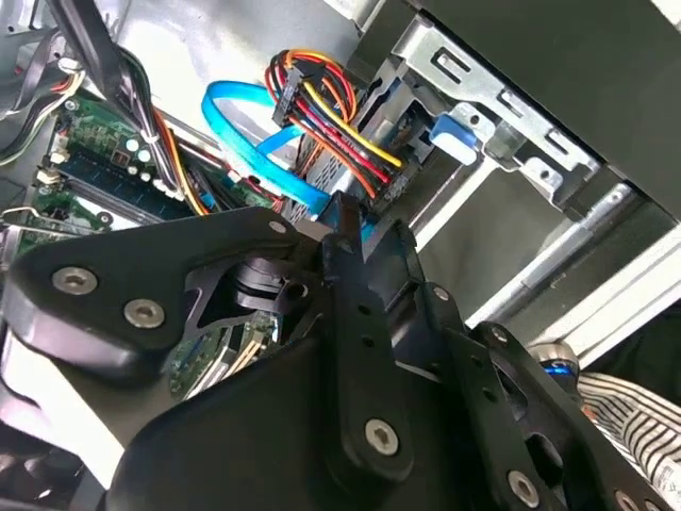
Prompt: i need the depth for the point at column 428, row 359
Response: 10.0 centimeters

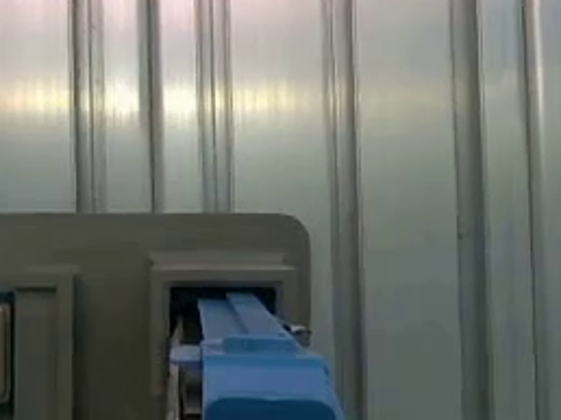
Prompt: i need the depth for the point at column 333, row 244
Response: 27.7 centimeters

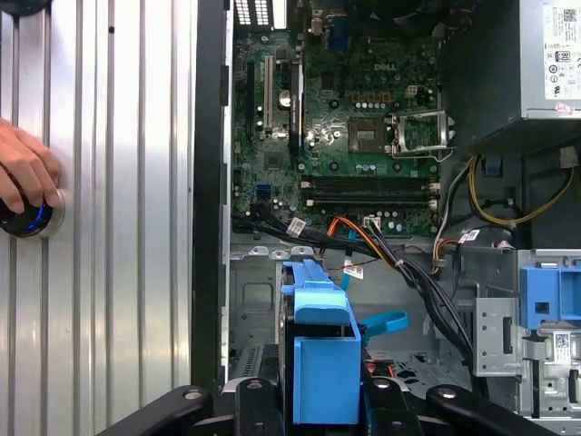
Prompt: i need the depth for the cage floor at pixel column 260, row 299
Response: 43.6 centimeters

